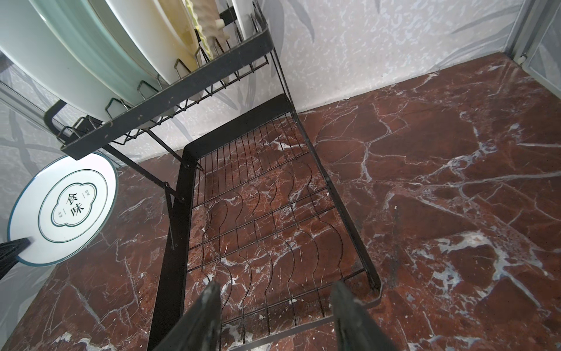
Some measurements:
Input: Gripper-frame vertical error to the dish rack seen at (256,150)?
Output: Down 3.0 inches.
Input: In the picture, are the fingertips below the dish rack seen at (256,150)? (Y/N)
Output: Y.
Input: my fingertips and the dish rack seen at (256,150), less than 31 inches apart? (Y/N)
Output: Y.
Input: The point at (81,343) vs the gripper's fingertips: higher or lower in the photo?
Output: Lower.
